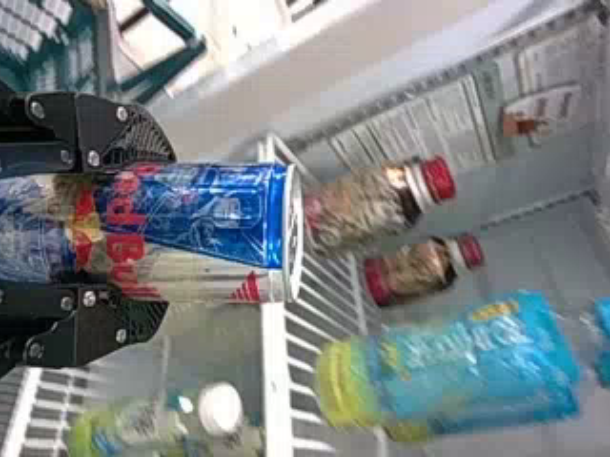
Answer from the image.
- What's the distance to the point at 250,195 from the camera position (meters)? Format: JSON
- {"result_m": 0.145}
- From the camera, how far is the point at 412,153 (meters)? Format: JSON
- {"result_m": 0.434}
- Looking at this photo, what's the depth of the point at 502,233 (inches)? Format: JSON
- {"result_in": 22.5}
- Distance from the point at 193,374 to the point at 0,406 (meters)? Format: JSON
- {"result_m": 0.503}
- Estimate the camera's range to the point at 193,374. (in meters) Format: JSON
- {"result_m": 0.527}
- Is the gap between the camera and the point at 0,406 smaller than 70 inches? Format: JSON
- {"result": true}
